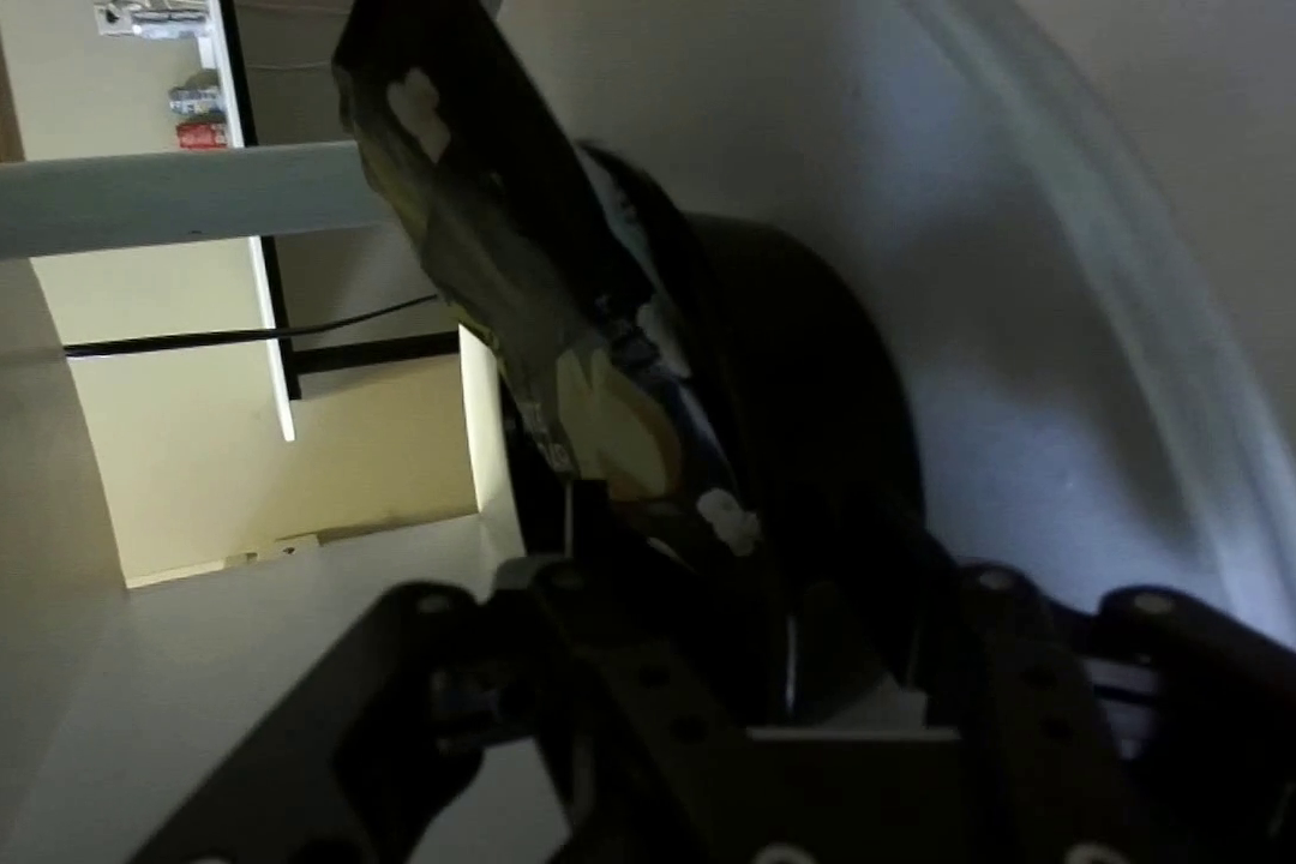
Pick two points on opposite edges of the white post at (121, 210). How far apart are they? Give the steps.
Physical size ≈ 3.0 cm
Edges: (117, 158), (125, 246)
Apparent size = √((125 - 117)² + (246 - 158)²) = 88 px
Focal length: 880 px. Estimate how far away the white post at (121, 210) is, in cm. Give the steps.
Depth = focal length × physical size / apparent size = 880 × 3.0 / 88 = 30.0 cm
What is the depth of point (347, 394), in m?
2.593
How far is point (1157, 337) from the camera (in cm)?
14.1
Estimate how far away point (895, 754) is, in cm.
9.2
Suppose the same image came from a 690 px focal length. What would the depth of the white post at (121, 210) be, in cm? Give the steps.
Depth = focal length × physical size / apparent size = 690 × 3.0 / 88 = 23.5 cm
